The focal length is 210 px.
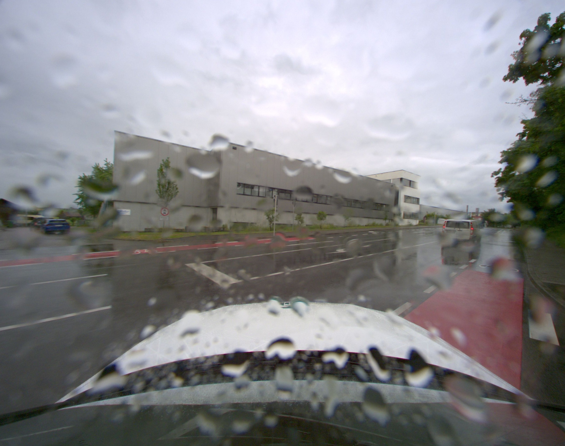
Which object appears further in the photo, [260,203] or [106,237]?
[260,203]

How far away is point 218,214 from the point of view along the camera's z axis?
80.1ft

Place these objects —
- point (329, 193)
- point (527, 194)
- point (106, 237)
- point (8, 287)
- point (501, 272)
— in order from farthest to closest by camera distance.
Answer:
point (329, 193), point (527, 194), point (106, 237), point (501, 272), point (8, 287)

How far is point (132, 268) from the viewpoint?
2368 centimetres

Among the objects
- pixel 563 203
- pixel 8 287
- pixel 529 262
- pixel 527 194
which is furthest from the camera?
pixel 527 194

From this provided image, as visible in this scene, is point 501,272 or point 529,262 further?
point 529,262

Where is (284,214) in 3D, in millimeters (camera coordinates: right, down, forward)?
(-329, -957, 29361)

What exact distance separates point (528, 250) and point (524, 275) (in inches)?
327

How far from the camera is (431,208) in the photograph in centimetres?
6905

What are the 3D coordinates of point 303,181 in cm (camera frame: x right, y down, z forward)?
(248, -586, 3086)

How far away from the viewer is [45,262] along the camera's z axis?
288 inches

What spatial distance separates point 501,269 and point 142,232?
2459 centimetres

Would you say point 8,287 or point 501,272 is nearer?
point 8,287

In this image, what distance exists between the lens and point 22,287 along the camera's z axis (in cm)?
468

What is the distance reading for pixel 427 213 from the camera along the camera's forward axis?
222ft

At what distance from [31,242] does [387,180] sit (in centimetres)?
5582

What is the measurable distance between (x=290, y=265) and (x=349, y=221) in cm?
2894

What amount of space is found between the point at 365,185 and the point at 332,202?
882 cm

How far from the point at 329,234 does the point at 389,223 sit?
24776mm

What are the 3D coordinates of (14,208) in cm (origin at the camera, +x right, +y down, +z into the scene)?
(-5021, -242, 3900)

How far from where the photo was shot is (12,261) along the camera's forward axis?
742 cm

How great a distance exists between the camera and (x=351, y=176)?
120ft

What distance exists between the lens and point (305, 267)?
6.84 m
